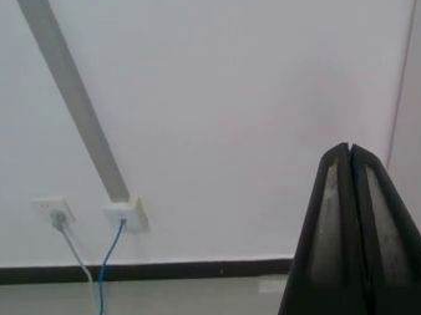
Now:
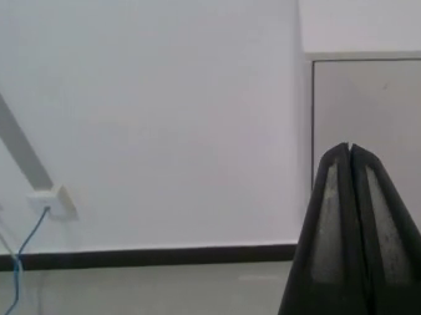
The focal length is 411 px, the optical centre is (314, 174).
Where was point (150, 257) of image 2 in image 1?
[217, 268]
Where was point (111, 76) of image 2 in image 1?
[207, 88]
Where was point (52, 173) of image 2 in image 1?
[130, 185]
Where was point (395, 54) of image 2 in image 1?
out of view
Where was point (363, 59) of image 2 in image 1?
out of view
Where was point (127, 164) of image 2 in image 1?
[209, 176]
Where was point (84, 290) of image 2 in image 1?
[151, 302]
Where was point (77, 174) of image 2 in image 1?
[157, 186]
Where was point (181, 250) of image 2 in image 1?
[249, 262]
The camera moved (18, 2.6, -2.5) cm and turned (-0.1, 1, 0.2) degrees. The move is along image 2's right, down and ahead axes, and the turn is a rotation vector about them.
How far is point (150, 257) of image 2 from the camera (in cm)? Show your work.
Match in image 1: (217, 268)
Lens distortion: small
Without the rotation = (217, 268) rotated by (0.1, -1, -0.2) degrees = (210, 268)
Shift in x = 210 - 150 = 60 px
Pixels from centre = 210 - 314 = -104 px
Depth = (focal length · move right - pixels from centre · move ahead) / shift = (411 · 18 - (-104) · (-2.5)) / 60 = (7398 - 260) / 60 = 7138 / 60 = 119.0 cm
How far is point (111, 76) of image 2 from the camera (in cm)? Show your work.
Match in image 1: (207, 88)
Lens distortion: small
Without the rotation = (207, 88) rotated by (0.1, -1, -0.2) degrees = (199, 87)
Shift in x = 199 - 111 = 88 px
Pixels from centre = 199 - 314 = -115 px
Depth = (focal length · move right - pixels from centre · move ahead) / shift = (411 · 18 - (-115) · (-2.5)) / 88 = (7398 - 287.5) / 88 = 7110.5 / 88 = 80.8 cm
